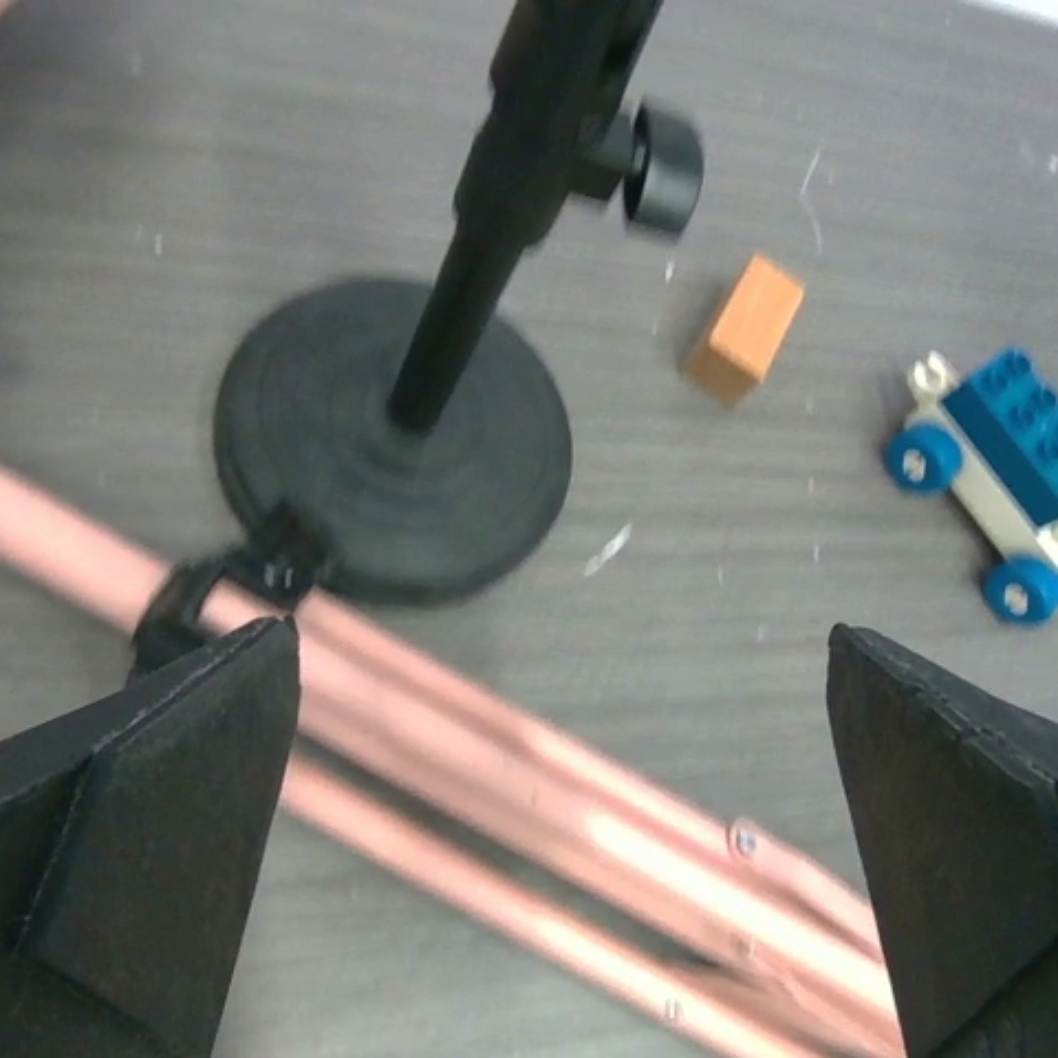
Suppose the wooden block at [730, 362] and the black clamp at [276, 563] trade spots. Would the wooden block at [730, 362] then be the one farther right in the image?

No.

When shrinking the frame from the right edge only, which survives the crop longest, the wooden block at [730, 362] or the black clamp?

The black clamp.

If this photo were turned upside down, which would then appear lower in it: the wooden block at [730, 362] or the black clamp?

The wooden block.

